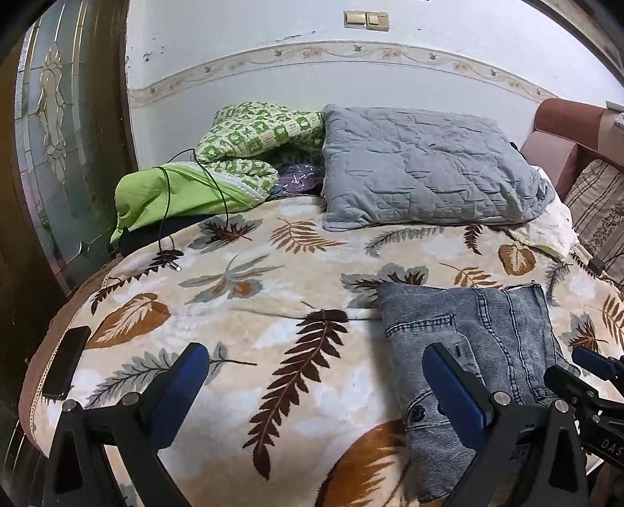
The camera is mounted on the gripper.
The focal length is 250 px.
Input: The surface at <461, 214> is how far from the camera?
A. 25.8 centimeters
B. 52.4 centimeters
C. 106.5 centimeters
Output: B.
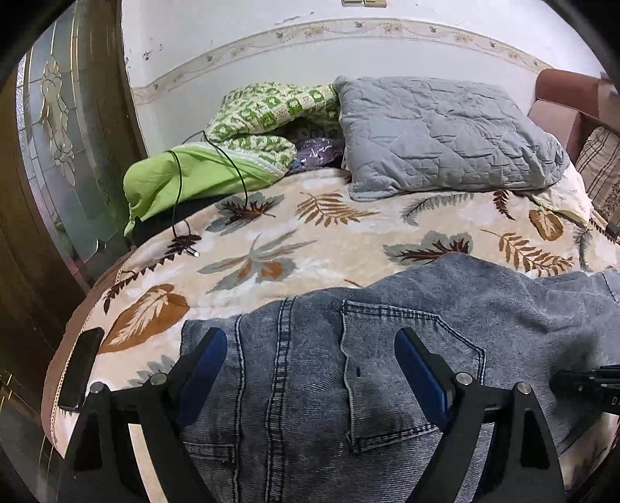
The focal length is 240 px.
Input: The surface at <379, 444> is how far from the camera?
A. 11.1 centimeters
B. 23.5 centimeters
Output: A.
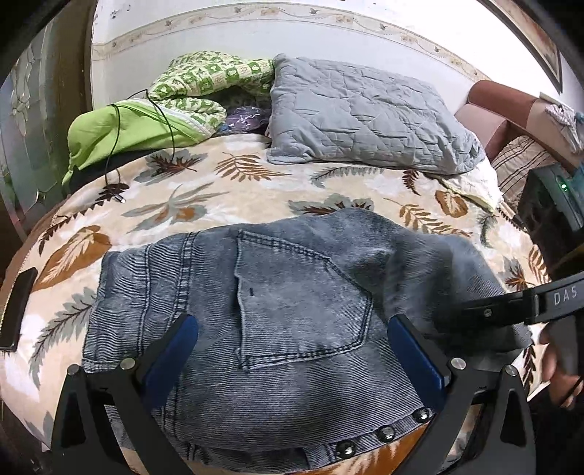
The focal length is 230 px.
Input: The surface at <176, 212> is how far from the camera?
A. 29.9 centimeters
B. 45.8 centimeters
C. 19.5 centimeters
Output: A.
